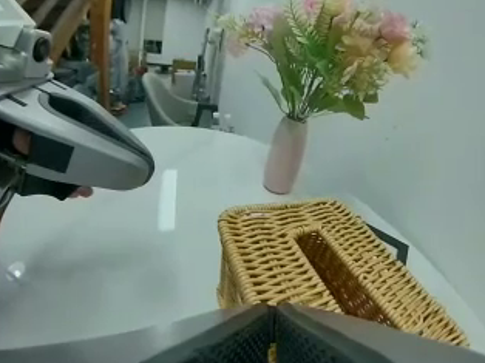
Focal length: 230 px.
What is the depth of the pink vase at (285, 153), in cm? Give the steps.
True size ≈ 12.8 cm
Edge pixels: (276, 193), (294, 121)
Size in pixels = √((294 - 276)² + (193 - 121)²) = 74 px
Depth = focal length × true size / size in pixels = 230 × 12.8 / 74 = 39.8 cm
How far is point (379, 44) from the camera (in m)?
0.217
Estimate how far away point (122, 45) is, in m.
2.525
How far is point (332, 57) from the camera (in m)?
0.246
